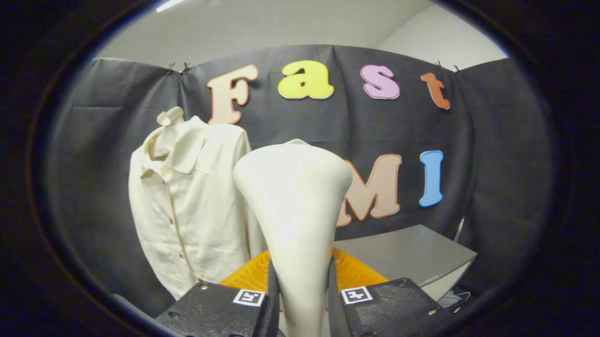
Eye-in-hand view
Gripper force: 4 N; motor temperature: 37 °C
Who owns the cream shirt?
I can't tell who owns it from the photo.
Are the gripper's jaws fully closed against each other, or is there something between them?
Something is between them.
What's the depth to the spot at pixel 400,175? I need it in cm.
Approx. 60.9 cm
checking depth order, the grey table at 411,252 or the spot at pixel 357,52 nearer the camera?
The grey table at 411,252
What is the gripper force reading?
The gripper force is 4 N.
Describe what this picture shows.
A gripper is in front of a smooth cream-coloured object, with a cream button-up shirt to the left and colourful letters on a black curtain behind.
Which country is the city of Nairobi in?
Nairobi is in Kenya.
